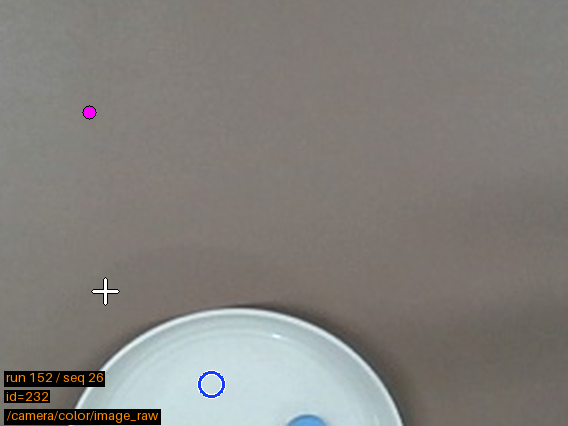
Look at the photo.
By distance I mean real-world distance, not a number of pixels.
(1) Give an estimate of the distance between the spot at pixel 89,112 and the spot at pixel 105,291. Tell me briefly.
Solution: Looks like 10 cm.
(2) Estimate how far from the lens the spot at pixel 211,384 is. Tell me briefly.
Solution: Depth: 50 cm.
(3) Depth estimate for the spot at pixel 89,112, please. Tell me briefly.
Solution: 48 cm or so.
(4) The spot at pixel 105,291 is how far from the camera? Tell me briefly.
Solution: The camera is 50 cm from the spot at pixel 105,291.
